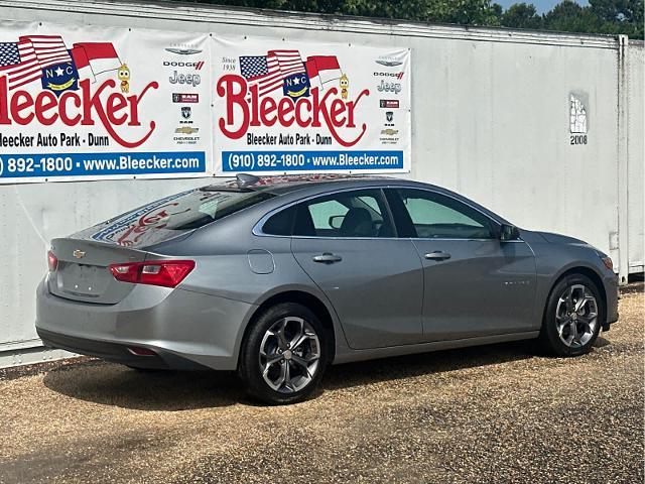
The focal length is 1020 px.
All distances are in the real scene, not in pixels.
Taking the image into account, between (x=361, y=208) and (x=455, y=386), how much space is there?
1455 millimetres

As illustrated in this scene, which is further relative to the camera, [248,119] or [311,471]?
[248,119]

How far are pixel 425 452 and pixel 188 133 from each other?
4509 mm

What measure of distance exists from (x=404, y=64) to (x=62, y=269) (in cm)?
505

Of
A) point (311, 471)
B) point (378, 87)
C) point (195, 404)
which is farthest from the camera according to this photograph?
point (378, 87)

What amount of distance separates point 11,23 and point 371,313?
3820mm

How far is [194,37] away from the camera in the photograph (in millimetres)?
9211

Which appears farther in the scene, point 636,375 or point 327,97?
point 327,97

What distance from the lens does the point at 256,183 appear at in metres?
7.58

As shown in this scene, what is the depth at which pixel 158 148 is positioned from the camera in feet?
29.8

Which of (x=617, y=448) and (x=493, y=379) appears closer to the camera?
(x=617, y=448)

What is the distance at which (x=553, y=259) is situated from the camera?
812cm

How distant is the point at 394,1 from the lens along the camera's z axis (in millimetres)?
26031

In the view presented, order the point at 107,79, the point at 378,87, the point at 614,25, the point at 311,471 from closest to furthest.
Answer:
1. the point at 311,471
2. the point at 107,79
3. the point at 378,87
4. the point at 614,25

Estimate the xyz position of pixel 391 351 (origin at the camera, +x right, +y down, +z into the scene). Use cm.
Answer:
(50, 79, 734)

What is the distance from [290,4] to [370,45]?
46.2 feet

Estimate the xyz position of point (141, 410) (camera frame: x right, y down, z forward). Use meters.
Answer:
(-1.19, 1.11, 6.68)

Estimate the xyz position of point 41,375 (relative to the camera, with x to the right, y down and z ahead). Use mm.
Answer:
(-2212, 1053, 8008)

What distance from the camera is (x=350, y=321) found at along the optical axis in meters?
7.02

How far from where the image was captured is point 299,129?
9.94 m

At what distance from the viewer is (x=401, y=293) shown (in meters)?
7.27

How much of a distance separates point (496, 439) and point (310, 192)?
2245 millimetres

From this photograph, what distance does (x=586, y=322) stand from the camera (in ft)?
27.3
